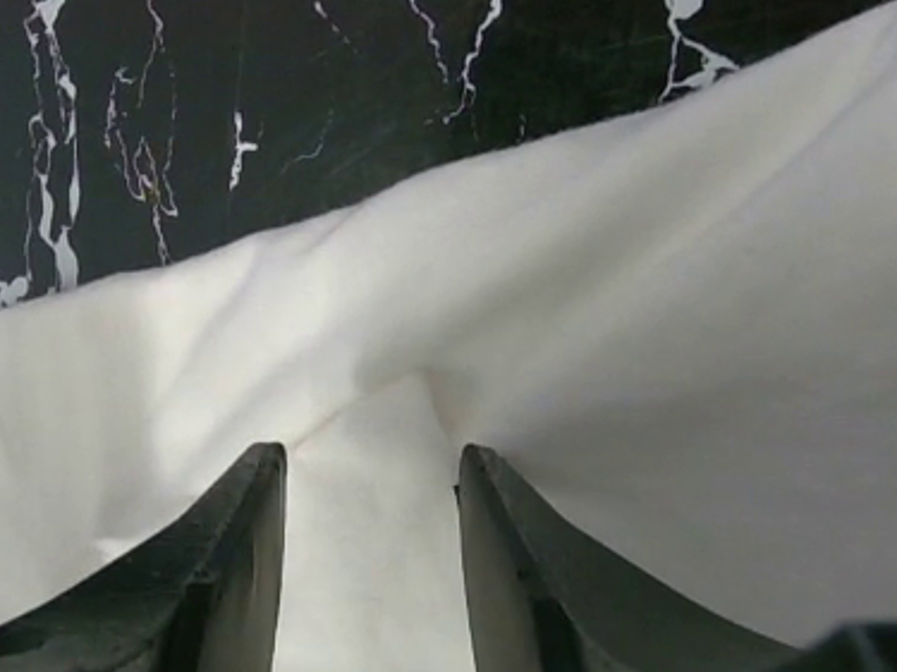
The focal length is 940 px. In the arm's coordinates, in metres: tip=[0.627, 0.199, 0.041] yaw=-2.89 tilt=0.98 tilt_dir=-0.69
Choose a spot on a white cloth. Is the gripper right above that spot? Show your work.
White cloth: at (792, 326)
Where the gripper would land: (421, 448)
Gap right in the picture ≈ 0.061 m
Gap up in the picture ≈ 0.026 m
Picture right, in the arm's axes = (cos(yaw), sin(yaw)) = (cos(-2.89), sin(-2.89)) = (-0.969, -0.249)
Picture up, in the arm's axes = (-sin(yaw), cos(yaw)) = (0.249, -0.969)
Move = gap right · picture right + gap up · picture up = 0.061 · (-0.969, -0.249) + 0.026 · (0.249, -0.969) = (-0.053, -0.040) m
New position = tip + move = (0.627, 0.199) + (-0.053, -0.040) = (0.574, 0.159) m
Distance to move = √((-0.053)² + (-0.040)²) = 0.066 m
Lined up (within 0.02 m)? 0.066 ≥ 0.02, so no
